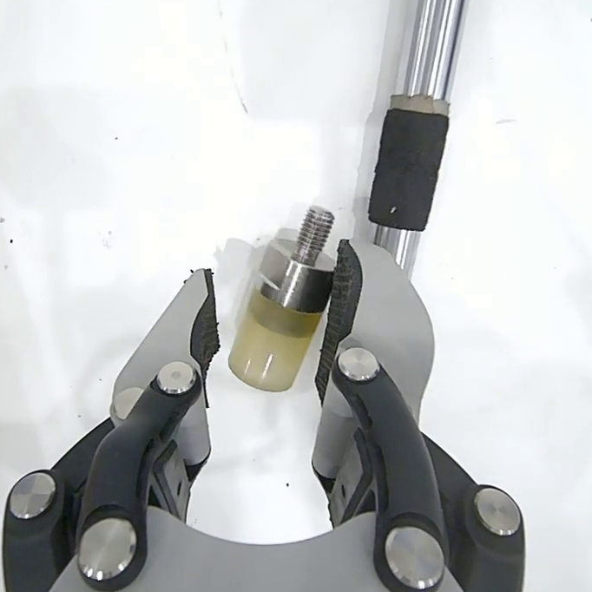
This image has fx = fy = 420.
(1) What distance separates the tabletop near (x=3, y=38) from the camera?
Solution: 5.2 in
(2) How far does the black foam sleeve extend at its longest?
Solution: 1.3 in
(3) How wide must the gripper open to fit around the black foam sleeve?
Solution: 0.7 in
